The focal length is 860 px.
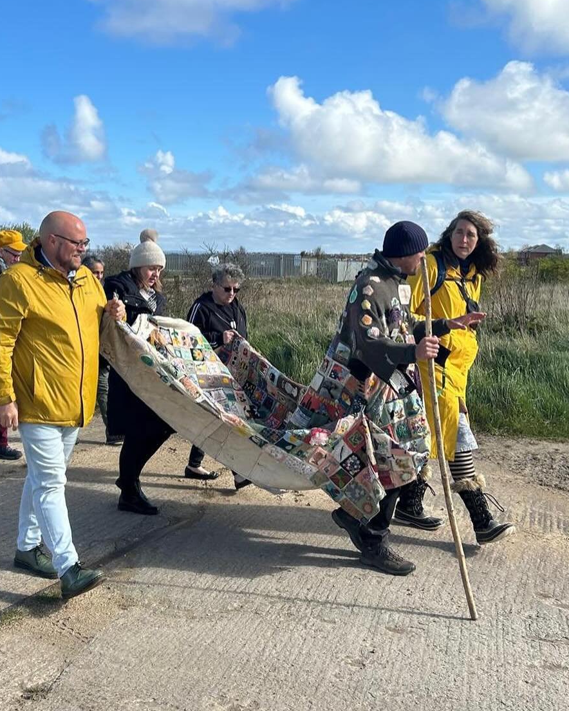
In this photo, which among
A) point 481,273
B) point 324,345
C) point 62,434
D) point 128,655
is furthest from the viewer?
point 324,345

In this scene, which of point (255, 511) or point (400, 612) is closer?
point (400, 612)

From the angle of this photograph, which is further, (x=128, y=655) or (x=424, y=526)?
(x=424, y=526)

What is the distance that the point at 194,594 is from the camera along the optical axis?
4672 millimetres

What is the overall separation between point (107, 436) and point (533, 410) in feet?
14.2

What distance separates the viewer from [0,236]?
23.7ft

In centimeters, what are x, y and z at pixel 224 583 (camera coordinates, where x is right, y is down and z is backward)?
(-34, 125, -486)

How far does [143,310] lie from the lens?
21.4 ft

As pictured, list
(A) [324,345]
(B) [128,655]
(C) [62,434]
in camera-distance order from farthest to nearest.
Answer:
1. (A) [324,345]
2. (C) [62,434]
3. (B) [128,655]

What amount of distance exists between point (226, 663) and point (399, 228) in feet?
8.23

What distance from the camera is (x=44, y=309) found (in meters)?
4.41

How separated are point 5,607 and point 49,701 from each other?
1008mm

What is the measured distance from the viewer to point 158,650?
3.99 m

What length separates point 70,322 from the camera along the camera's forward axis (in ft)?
14.9

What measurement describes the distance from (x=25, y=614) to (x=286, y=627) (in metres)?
1.29

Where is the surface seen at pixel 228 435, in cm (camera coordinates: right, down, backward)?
(-33, 47, -513)

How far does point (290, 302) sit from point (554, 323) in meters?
5.34

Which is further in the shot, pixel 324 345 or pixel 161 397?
pixel 324 345

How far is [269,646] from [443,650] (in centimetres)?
80

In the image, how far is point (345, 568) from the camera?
5.16 m

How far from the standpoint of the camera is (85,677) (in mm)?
3719

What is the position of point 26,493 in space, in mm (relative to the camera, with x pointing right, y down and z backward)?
(-1401, 744, -4690)

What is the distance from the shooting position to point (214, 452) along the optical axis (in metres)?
5.22
